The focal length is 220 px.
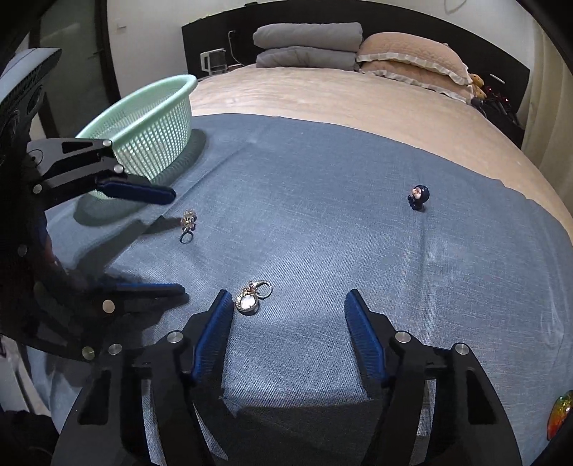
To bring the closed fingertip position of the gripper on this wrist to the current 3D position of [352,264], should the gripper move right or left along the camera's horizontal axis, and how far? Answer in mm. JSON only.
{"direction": "right", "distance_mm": 39}

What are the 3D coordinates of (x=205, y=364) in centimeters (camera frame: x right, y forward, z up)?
(-3.0, 6.7, -4.6)

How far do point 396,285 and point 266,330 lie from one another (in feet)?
0.26

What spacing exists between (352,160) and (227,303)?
0.18 metres

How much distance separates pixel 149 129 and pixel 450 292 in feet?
0.87

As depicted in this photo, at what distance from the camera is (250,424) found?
0.234 feet

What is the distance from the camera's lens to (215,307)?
0.10 m

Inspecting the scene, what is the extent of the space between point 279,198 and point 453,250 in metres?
0.14

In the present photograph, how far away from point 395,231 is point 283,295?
91mm

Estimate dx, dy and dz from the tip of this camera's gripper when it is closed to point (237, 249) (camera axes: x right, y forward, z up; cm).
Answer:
(-3.2, 0.8, 2.9)

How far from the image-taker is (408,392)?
0.145 ft

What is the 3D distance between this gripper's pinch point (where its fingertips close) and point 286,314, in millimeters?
21

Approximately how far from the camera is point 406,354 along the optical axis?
6.0cm

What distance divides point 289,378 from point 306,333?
2.4 cm

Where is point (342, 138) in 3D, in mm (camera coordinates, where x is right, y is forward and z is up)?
(66, 235, 116)

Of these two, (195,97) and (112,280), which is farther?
(195,97)

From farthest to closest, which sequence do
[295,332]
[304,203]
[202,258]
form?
[304,203], [202,258], [295,332]

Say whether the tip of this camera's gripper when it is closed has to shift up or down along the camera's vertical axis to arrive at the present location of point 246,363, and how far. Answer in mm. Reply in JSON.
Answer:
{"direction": "down", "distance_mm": 24}

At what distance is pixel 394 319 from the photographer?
0.10 metres

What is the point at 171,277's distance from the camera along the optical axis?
0.12m

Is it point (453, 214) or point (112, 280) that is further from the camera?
point (453, 214)

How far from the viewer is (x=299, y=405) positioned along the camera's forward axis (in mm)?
77

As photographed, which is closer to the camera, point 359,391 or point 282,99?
point 359,391

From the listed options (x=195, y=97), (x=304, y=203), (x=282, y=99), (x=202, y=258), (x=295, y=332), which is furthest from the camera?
(x=195, y=97)

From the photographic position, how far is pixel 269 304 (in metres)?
0.11

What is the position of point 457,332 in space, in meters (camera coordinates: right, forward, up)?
(0.099, 0.090, -0.055)

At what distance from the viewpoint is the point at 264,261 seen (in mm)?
132
